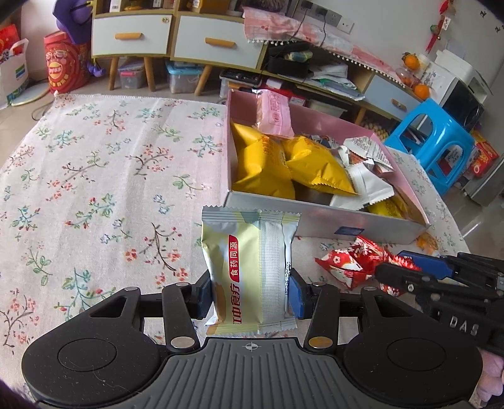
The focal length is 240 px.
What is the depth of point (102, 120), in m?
0.26
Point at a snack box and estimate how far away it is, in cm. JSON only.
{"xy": [321, 220], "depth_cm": 20.1}
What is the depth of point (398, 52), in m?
0.94
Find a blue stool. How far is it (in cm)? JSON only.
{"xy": [447, 134], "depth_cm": 72.9}
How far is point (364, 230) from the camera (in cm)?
21.9
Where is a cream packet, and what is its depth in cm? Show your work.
Location: (245, 246)
Endpoints: (209, 270), (289, 272)
Apparent span = √((289 − 209)² + (272 − 270)²) = 80 px
Real span ≈ 4.6 cm
Distance from the camera = focal length × real span ÷ apparent span = 240 × 4.6 ÷ 80 = 13.8 cm
